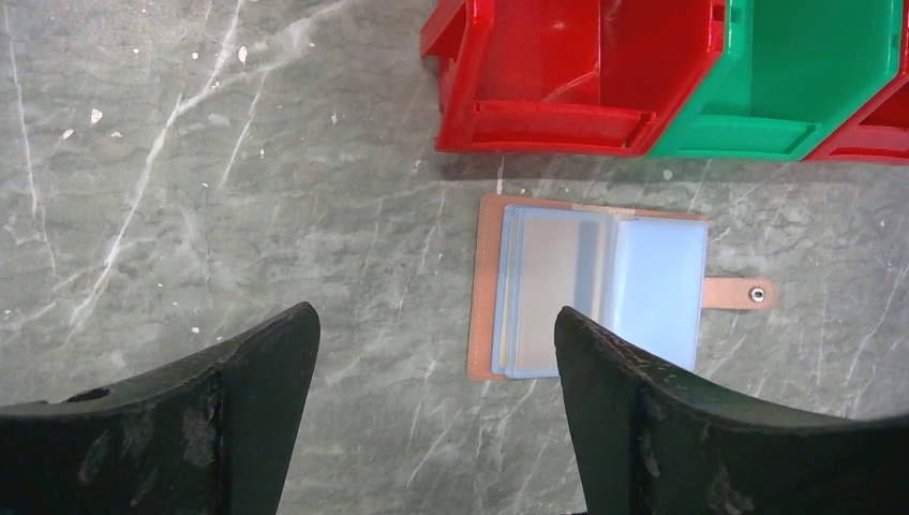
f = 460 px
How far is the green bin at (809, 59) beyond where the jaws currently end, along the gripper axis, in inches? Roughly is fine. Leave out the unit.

7

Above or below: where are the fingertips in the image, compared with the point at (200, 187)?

below

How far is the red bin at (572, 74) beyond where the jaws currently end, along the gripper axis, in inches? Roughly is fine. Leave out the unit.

7

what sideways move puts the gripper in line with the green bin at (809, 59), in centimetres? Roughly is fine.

right by 22

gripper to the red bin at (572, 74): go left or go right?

right

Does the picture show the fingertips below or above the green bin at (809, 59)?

below

